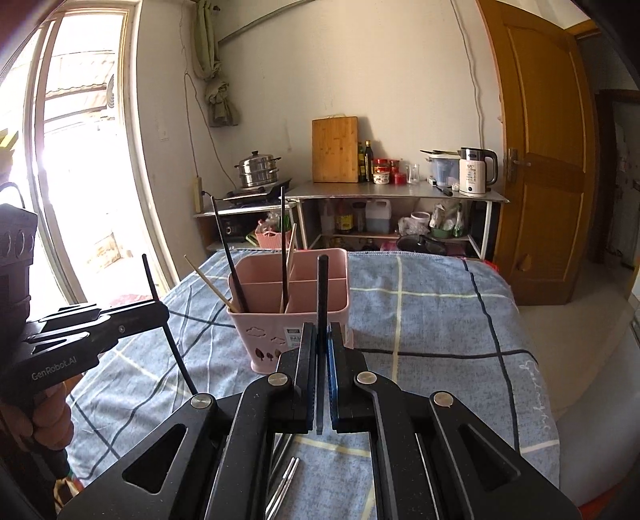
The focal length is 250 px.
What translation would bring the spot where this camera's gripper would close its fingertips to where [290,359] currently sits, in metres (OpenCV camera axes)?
(-0.012, -0.001, -0.038)

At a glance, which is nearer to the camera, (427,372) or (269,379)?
(269,379)

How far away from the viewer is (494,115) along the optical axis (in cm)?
102.1

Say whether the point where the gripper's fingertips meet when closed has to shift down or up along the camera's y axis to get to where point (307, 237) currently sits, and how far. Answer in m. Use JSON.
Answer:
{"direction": "up", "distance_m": 0.210}

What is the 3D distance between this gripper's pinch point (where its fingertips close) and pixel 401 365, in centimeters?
22.1

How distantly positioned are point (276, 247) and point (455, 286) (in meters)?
1.091

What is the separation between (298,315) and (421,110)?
1.518 m

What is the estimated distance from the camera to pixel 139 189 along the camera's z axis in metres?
1.083

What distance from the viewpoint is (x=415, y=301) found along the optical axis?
0.418 metres

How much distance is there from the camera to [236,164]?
1.702 m

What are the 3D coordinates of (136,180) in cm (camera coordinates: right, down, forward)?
(-103.6, -50.3, 105.0)

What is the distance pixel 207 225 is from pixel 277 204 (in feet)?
1.978

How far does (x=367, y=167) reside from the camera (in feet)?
4.640

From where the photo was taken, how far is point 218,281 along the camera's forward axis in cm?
56.4

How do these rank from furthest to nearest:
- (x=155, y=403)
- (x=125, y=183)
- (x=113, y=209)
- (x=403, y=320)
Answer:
(x=113, y=209) → (x=125, y=183) → (x=403, y=320) → (x=155, y=403)

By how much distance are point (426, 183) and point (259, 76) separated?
1356 millimetres

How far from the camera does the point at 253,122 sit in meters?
1.502

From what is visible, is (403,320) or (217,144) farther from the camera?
(217,144)

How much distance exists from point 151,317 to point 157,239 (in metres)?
1.431

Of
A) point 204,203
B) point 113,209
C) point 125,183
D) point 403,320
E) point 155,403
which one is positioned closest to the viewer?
point 155,403

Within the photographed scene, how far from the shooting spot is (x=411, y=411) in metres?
0.063

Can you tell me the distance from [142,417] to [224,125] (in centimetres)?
183.8

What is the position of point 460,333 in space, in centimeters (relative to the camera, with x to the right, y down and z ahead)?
(21.5, 9.8, 32.1)

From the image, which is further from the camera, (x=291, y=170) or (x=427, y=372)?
(x=291, y=170)

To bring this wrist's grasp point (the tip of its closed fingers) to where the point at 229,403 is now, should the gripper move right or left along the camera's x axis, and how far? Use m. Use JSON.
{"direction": "left", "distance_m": 0.031}

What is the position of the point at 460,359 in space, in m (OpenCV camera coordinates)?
(0.196, 0.125, 0.284)

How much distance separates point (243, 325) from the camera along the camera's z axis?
0.919 ft
